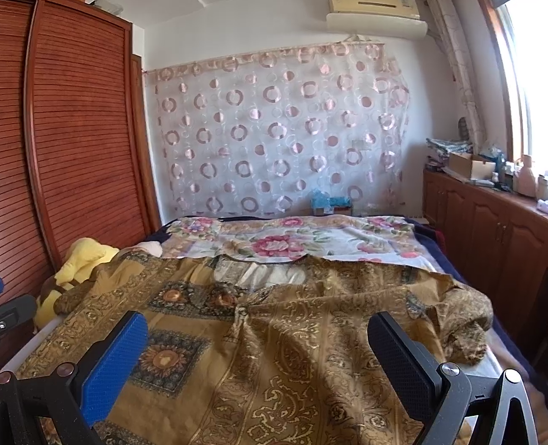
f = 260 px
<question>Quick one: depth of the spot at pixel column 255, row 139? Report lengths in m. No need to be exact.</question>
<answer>The depth is 2.1 m.</answer>
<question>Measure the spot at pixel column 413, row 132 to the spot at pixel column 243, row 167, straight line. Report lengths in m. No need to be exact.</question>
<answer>Estimated: 1.5 m.</answer>
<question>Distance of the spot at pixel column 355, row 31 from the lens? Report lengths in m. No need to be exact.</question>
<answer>The spot at pixel column 355, row 31 sits about 1.7 m away.</answer>
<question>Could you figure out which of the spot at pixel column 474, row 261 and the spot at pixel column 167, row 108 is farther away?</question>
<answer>It's the spot at pixel column 167, row 108.</answer>
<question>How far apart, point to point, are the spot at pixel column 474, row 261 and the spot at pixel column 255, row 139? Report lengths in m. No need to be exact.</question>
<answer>Approximately 1.9 m.</answer>
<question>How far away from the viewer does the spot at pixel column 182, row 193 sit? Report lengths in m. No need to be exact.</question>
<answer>Somewhere near 2.3 m.</answer>
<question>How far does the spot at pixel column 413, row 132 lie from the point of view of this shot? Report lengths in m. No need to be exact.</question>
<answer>Depth: 1.9 m.</answer>
